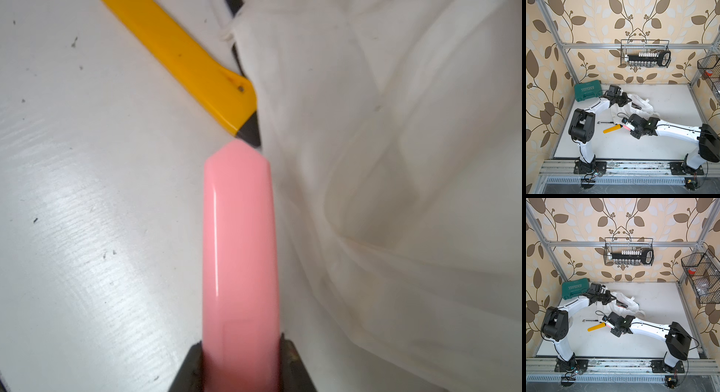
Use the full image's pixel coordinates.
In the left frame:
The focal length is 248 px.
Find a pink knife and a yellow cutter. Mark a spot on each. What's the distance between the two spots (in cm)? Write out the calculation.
Pink knife: at (239, 249), depth ≈ 8.8 cm
Yellow cutter: at (183, 57), depth ≈ 17.5 cm
Offset across the image ≈ 12.2 cm
Depth offset = 17.5 − 8.8 = 8.7 cm
Distance = √(offset across the image² + depth offset²) = √(12.2² + 8.7²) = 15.0 cm
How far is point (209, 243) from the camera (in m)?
0.089
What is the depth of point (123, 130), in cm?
17.9
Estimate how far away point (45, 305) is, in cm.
17.1
